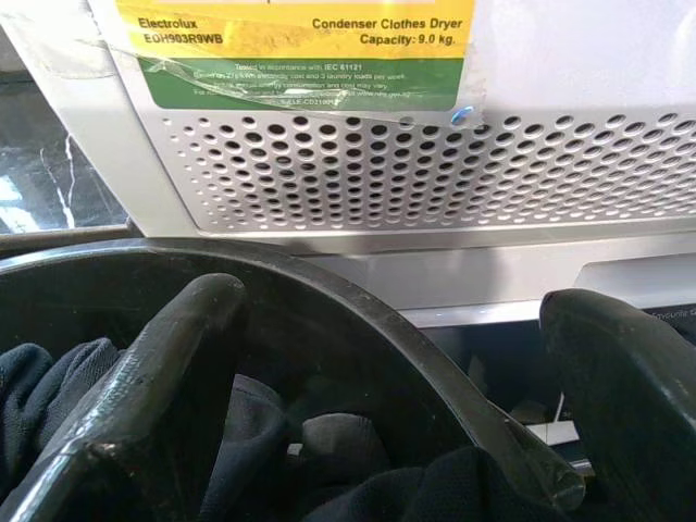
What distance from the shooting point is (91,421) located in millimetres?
54

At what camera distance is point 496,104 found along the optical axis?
0.12 meters

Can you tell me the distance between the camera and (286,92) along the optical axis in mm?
116

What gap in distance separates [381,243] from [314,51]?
0.338 feet

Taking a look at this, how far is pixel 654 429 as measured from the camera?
6.4cm

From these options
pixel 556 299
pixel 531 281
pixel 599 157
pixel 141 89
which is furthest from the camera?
pixel 531 281

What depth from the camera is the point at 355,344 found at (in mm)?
155

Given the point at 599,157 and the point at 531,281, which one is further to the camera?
the point at 531,281

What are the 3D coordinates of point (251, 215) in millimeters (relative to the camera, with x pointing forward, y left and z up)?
(172, 41, 18)

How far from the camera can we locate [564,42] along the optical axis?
0.351 feet

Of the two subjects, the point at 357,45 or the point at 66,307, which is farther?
the point at 66,307

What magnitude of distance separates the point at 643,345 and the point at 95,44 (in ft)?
0.44

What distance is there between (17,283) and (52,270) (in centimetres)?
1.4

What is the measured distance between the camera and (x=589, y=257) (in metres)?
0.22

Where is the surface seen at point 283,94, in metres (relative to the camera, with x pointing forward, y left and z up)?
(0.116, 0.019, 0.044)

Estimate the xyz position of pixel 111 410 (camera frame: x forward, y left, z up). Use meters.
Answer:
(0.055, 0.031, -0.019)

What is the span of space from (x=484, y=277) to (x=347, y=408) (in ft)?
0.34

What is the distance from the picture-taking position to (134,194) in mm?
163

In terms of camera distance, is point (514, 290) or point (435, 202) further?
point (514, 290)

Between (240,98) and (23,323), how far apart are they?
0.465 feet

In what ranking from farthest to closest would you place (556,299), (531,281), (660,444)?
(531,281)
(556,299)
(660,444)

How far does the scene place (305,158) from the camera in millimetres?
145
